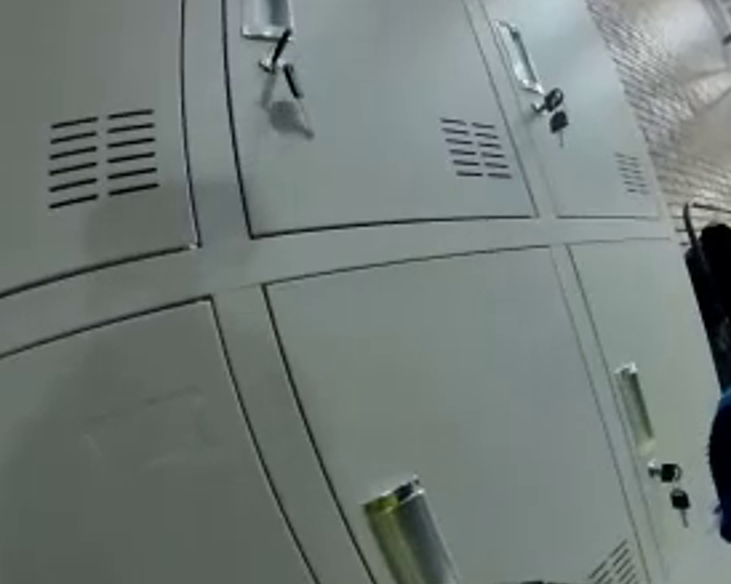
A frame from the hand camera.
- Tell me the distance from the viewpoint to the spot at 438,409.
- 27.7 centimeters
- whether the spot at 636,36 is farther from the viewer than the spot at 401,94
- yes
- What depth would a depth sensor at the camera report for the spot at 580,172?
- 43.3 centimeters
